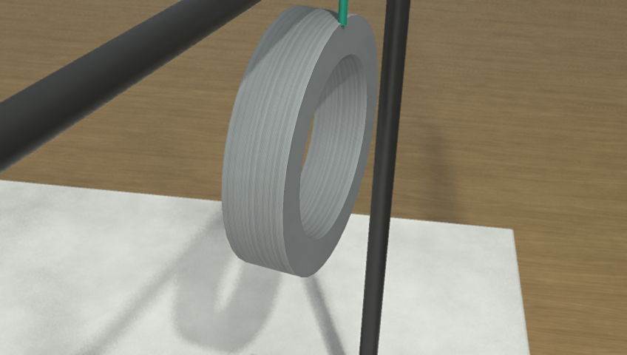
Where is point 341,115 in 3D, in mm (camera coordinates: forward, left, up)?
(373, -12, 28)

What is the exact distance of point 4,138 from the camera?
0.147m

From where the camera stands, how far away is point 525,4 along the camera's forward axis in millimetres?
3820

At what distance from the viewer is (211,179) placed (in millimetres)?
2414

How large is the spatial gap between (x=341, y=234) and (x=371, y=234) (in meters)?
0.062

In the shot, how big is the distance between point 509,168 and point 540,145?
197 millimetres

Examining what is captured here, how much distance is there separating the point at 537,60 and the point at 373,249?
2979 millimetres

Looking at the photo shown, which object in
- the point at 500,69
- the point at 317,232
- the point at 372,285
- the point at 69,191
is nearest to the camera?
the point at 317,232

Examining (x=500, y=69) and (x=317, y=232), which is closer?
(x=317, y=232)

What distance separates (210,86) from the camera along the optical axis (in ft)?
9.685

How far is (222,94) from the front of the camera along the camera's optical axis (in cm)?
290.3

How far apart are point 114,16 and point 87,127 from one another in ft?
3.306

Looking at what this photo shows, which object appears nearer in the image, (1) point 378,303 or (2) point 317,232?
(2) point 317,232

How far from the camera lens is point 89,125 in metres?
2.675

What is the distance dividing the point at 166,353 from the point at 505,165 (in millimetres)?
2098

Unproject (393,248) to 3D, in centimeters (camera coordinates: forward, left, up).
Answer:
(66.8, -6.4, -5.6)

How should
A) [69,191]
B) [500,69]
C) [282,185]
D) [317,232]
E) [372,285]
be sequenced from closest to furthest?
[282,185] → [317,232] → [372,285] → [69,191] → [500,69]

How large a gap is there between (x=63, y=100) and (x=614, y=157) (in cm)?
262.7

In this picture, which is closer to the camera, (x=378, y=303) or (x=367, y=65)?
(x=367, y=65)

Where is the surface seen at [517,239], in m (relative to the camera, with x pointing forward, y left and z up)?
(2.198, -0.533, -0.163)

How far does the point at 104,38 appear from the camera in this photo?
330.5 centimetres

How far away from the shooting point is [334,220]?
0.360 metres

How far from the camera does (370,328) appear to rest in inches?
18.22
